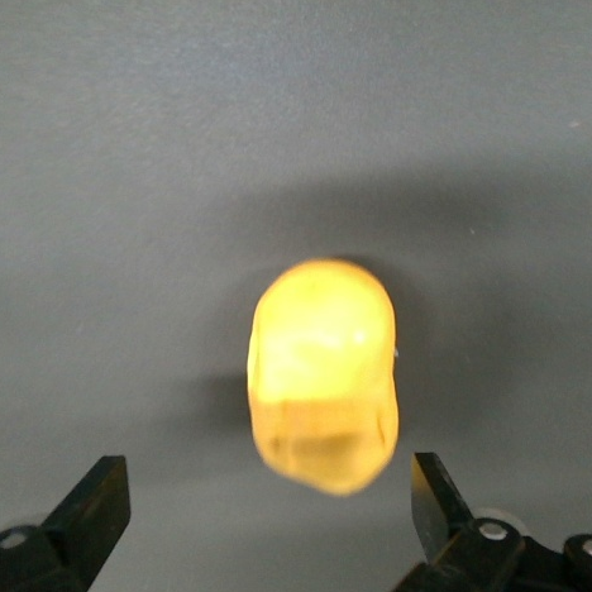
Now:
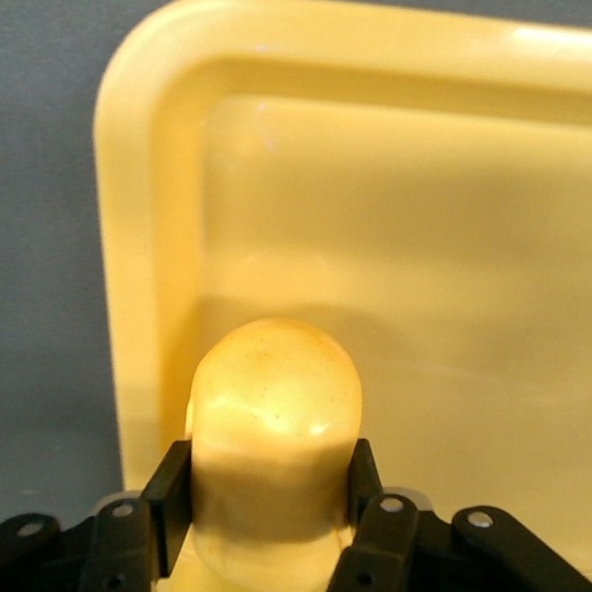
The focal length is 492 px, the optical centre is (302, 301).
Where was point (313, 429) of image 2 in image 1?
moved
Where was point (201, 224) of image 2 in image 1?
out of view
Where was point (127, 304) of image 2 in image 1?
out of view
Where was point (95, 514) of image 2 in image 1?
on the gripper
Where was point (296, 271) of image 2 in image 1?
out of view
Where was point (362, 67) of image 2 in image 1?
out of view
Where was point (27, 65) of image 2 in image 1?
out of view
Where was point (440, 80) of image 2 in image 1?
out of view
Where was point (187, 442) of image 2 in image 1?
on the gripper
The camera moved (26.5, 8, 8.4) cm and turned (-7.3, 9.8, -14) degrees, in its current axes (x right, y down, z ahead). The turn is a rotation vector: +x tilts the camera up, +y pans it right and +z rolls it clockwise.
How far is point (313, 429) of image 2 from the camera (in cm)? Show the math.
Same point in image 1: it moved, so can't triangulate
Estimated depth ~ 14.4 cm
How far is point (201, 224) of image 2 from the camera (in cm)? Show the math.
Same point in image 1: out of view, so can't triangulate
Estimated depth ~ 16.5 cm
